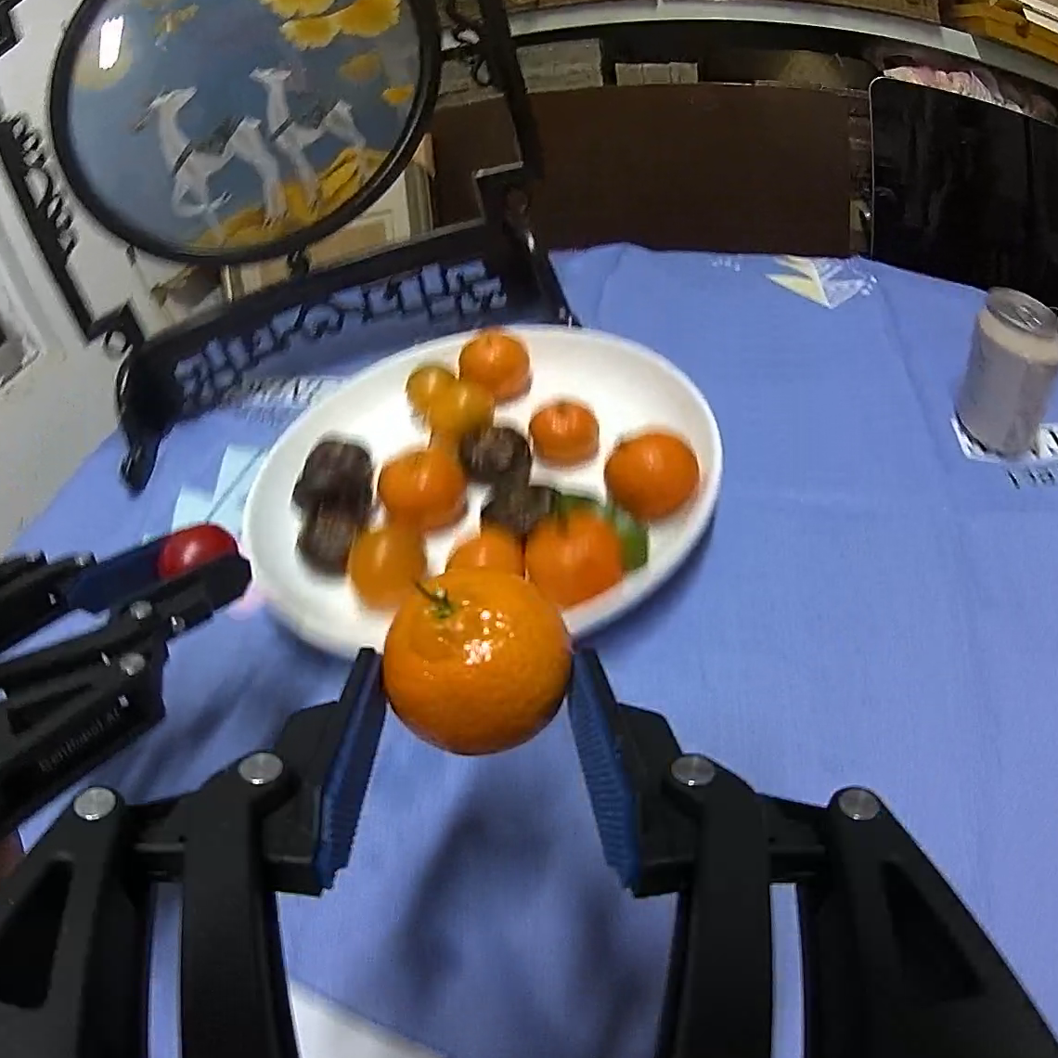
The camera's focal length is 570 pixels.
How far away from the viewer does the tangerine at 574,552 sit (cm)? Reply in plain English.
22.3cm.
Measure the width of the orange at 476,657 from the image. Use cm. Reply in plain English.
Probably around 3.7cm.
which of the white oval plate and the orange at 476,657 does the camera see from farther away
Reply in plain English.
That would be the white oval plate.
